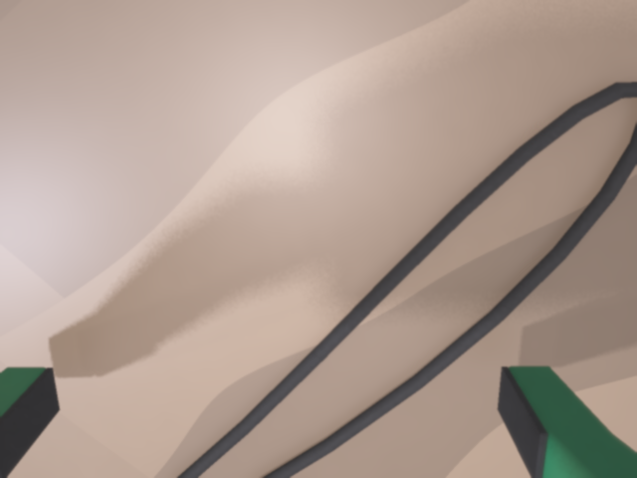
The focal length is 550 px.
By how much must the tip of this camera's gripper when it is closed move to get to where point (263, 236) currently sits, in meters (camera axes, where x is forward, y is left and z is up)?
(0.001, 0.003, 0.029)

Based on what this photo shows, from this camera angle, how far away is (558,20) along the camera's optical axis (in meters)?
0.094

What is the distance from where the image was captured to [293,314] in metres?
0.109

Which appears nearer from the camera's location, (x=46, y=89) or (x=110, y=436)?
(x=46, y=89)

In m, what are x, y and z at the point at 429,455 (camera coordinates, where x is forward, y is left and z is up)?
(0.120, -0.024, -0.047)

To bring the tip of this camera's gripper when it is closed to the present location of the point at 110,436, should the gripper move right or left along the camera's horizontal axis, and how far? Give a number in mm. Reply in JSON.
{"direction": "left", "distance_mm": 36}

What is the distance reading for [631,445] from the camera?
0.119 metres

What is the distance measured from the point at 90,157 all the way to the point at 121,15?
0.025 meters

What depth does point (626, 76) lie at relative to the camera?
9.6 cm

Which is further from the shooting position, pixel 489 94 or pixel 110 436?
pixel 110 436

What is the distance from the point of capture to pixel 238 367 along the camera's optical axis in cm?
11.3

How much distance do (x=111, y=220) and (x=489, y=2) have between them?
77mm

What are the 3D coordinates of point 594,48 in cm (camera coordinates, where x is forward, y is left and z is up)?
(9.5, -4.8, 3.3)

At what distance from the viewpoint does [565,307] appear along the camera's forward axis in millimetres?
109

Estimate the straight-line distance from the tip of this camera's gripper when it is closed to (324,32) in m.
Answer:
0.065

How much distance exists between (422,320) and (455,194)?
2.6cm

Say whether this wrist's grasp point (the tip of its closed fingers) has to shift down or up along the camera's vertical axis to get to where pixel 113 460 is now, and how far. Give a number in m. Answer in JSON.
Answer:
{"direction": "down", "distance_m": 0.020}

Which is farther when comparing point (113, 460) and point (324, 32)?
point (113, 460)

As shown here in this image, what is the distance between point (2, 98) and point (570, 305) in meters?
0.113

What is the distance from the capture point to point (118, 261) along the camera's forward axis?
0.347 ft

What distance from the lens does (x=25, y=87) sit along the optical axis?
3.78 inches

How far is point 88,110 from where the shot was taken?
97mm

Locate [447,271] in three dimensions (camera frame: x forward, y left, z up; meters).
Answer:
(0.107, -0.025, -0.006)

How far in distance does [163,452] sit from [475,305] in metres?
0.073

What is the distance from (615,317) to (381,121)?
6.2cm
